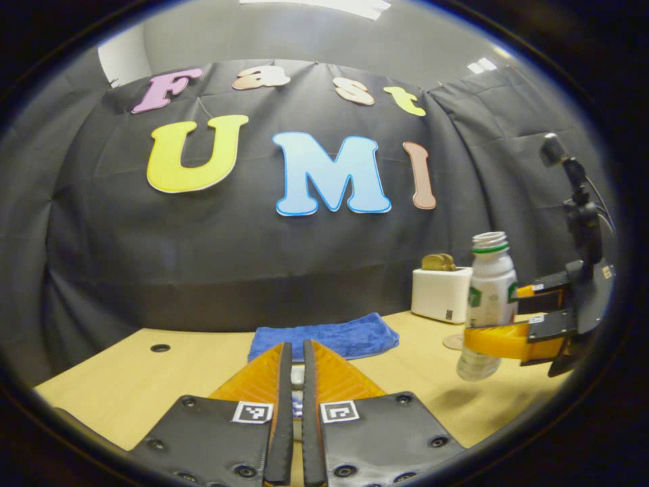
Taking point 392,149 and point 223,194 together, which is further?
point 392,149

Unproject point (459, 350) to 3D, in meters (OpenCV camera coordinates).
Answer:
(0.320, 0.266, 0.365)

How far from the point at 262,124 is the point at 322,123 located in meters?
0.216

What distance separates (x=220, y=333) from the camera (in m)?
0.551

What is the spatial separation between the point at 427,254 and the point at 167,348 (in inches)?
35.52

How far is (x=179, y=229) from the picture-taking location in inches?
20.27

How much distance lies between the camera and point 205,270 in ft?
1.742

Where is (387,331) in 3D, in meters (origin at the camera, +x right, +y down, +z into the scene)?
(0.170, 0.251, 0.499)

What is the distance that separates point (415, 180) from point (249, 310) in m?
0.777

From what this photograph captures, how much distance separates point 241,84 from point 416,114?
2.684 feet

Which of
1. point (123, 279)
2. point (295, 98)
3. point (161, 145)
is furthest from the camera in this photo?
point (295, 98)

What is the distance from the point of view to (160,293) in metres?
0.489

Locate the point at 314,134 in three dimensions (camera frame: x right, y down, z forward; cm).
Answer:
(-2.0, -42.8, 66.1)

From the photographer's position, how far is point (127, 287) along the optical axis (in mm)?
450

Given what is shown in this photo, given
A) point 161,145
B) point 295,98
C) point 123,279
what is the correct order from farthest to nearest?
point 295,98 → point 161,145 → point 123,279

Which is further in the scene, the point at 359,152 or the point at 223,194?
the point at 359,152

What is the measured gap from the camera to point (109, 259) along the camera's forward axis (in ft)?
1.408

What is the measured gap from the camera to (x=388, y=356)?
40.9cm

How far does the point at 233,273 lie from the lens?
55.2cm

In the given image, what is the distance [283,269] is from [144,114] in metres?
0.919

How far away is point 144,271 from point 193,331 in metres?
0.265

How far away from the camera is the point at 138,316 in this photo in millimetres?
470

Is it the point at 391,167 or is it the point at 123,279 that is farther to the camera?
the point at 391,167
